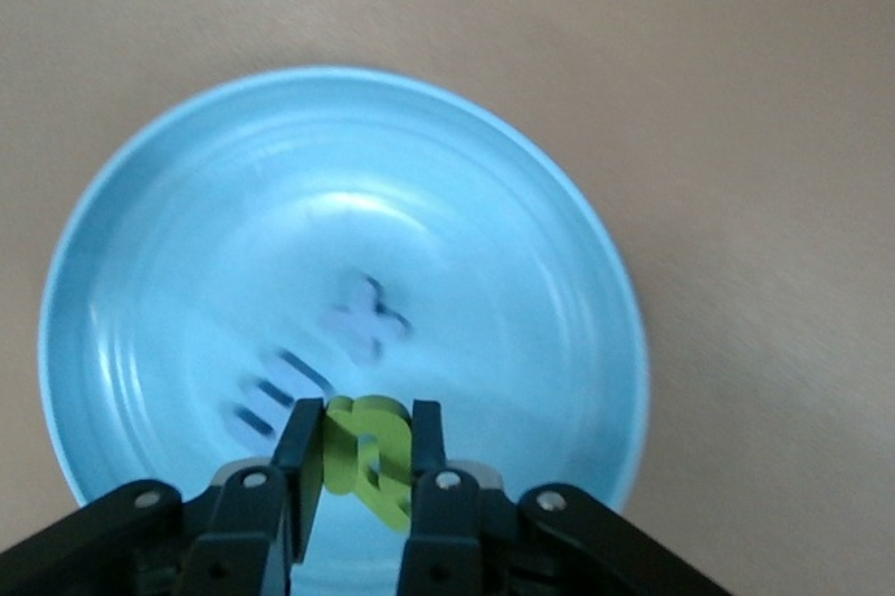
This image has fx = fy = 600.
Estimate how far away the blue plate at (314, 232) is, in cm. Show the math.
Actual size: about 18.4 cm
Edge pixels: (47, 283), (631, 288)
Size in pixels = sqrt((631 - 47)^2 + (288 - 283)^2) = 584 px
Distance from the camera = focal length * actual size / size in pixels = 600 * 18.4 / 584 = 18.9 cm
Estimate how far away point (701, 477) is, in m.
0.21
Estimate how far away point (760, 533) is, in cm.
20.9
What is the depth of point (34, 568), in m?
0.09
